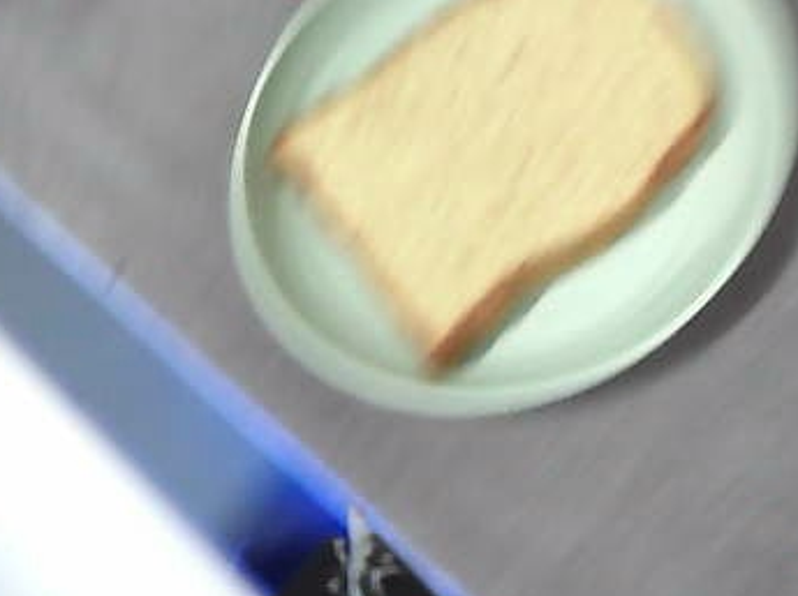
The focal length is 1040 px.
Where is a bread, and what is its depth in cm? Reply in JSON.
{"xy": [514, 135], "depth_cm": 37.7}
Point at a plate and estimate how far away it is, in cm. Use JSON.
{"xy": [602, 315], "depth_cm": 36.4}
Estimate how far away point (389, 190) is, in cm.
38.1
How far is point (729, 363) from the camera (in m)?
0.35
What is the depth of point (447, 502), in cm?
36.3
